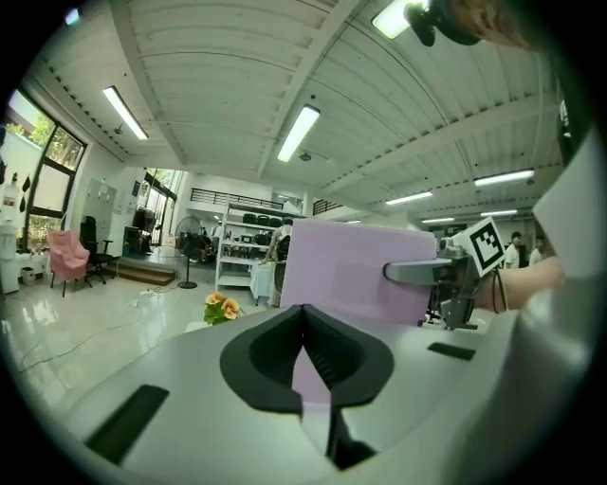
- Is the spot at (321, 224) in front of the spot at (303, 119), as seen from the camera? (yes/no)
- yes
- Is the spot at (323, 273) in front of the spot at (255, 127), as seen from the camera? (yes/no)
- yes
- Is the spot at (339, 116) in front of the spot at (267, 136), as seen from the camera? (yes/no)
- yes
- Depth reading at the spot at (313, 187)?
- 13.2 ft
- Compute the norm of the vector from the spot at (313, 187) to the spot at (267, 136).
- 7.0 ft
